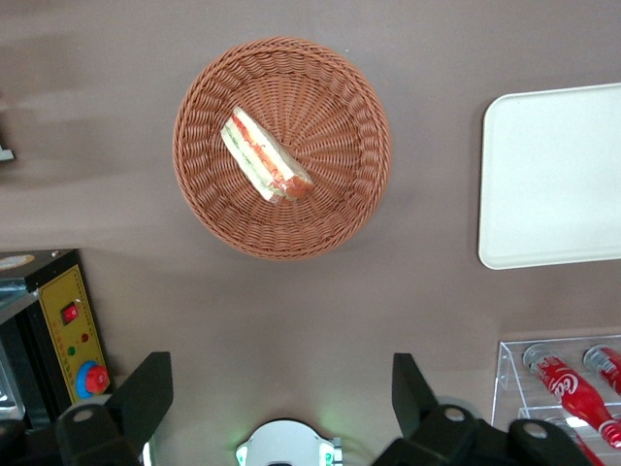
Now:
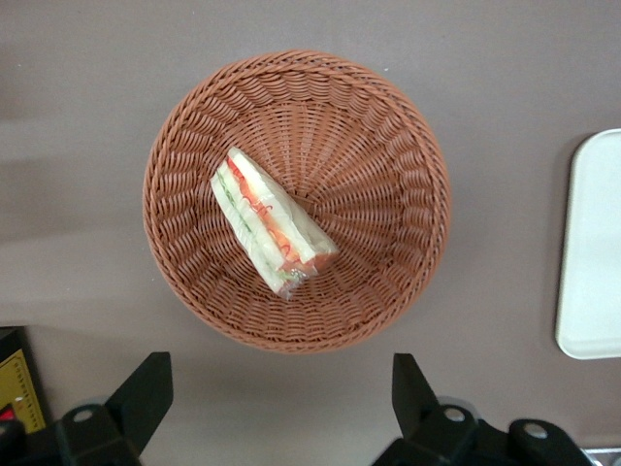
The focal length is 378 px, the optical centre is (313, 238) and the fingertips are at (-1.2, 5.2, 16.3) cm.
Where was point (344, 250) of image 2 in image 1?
[318, 185]
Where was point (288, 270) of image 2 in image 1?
[276, 185]
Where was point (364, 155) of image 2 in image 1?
[331, 113]
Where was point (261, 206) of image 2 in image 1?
[257, 145]
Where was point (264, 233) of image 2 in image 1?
[259, 163]
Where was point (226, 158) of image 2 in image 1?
[232, 115]
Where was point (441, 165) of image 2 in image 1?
[383, 118]
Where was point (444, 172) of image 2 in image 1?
[386, 123]
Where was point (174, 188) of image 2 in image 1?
[194, 137]
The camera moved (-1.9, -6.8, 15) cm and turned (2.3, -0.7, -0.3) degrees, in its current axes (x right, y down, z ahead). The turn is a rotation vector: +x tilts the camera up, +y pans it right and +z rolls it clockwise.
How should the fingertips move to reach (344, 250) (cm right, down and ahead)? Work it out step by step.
Same point in image 1: (318, 185)
Lens distortion: small
With the camera's turn undone = (318, 185) rotated by (-2.3, 0.7, 0.3) degrees = (323, 200)
Parallax in y = 200 − 250 = -50 px
Pixels from centre = 200 − 238 = -38 px
Depth = (focal length × move down − pixels from centre × move ahead) / parallax = (378 × (-6.8) − (-38) × 15) / (-50) = (-2570.4 − (-570)) / (-50) = -2000.4 / (-50) = 40.0 cm
Right of the camera ≈ 3.4 cm
Down from the camera ≈ 1.4 cm
From the fingertips = (right, down, depth) − fingertips = (3.4, 1.4, 40.0) − (-1.2, 5.2, 16.3) = (4.6, -3.8, 23.7) cm
Between the fingers? no
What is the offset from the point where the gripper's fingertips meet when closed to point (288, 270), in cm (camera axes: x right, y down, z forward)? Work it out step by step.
Same point in image 1: (276, 185)
Lens distortion: small
With the camera's turn undone = (276, 185) rotated by (-2.3, 0.7, 0.3) degrees = (281, 200)
Parallax in y = 200 − 270 = -70 px
Pixels from centre = 200 − 238 = -38 px
Depth = (focal length × move down − pixels from centre × move ahead) / parallax = (378 × (-6.8) − (-38) × 15) / (-70) = (-2570.4 − (-570)) / (-70) = -2000.4 / (-70) = 28.6 cm
Right of the camera = (x − centre x) × depth / focal length = (288 − 313) × 28.6 / 378 = -1.9 cm
Down from the camera = (y − centre y) × depth / focal length = (270 − 238) × 28.6 / 378 = 2.4 cm
From the fingertips = (right, down, depth) − fingertips = (-1.9, 2.4, 28.6) − (-1.2, 5.2, 16.3) = (-0.7, -2.8, 12.3) cm
Between the fingers? no
